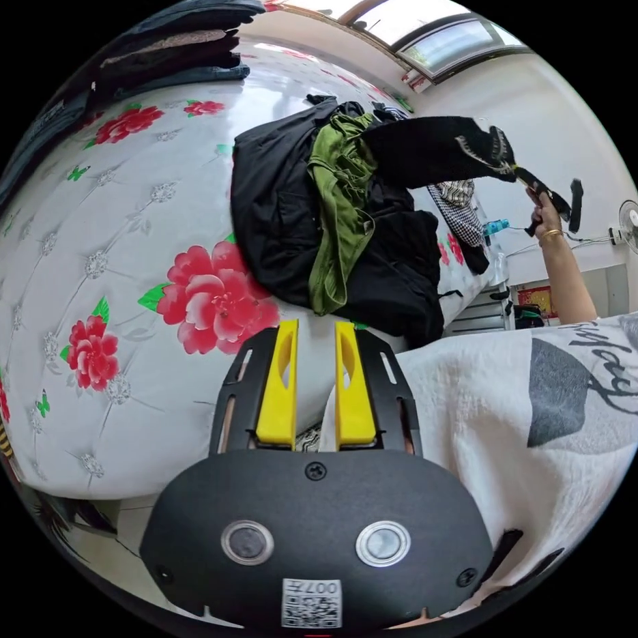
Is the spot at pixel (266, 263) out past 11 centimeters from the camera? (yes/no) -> yes
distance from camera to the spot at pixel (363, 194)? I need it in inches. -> 14.8 inches
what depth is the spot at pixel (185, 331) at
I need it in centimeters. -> 20.8 centimeters
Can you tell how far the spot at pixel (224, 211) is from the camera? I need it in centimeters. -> 24.5 centimeters
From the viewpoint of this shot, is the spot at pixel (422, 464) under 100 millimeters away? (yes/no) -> yes
